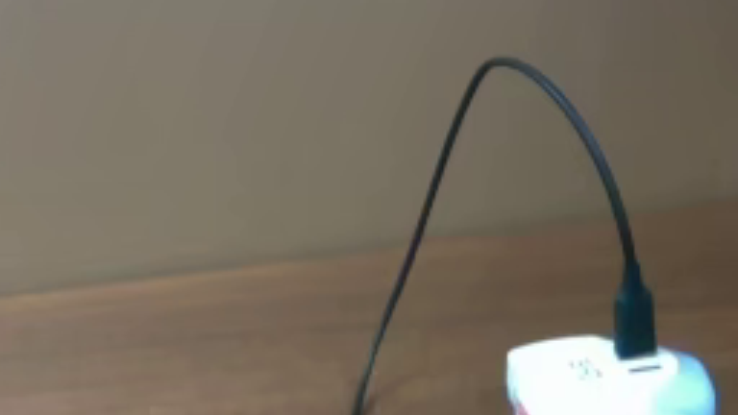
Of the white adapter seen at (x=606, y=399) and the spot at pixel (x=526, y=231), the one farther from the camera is the spot at pixel (x=526, y=231).
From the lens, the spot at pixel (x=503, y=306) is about 53.8 cm away.
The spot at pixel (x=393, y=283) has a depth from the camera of 57.9 cm.
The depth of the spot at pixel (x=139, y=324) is 56.1 cm.
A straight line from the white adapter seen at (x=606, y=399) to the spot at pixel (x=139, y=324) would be 31.1 cm long.
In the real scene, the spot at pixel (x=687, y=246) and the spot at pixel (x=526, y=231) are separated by 9.9 cm, point to point.
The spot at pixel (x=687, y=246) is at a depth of 58.6 cm.
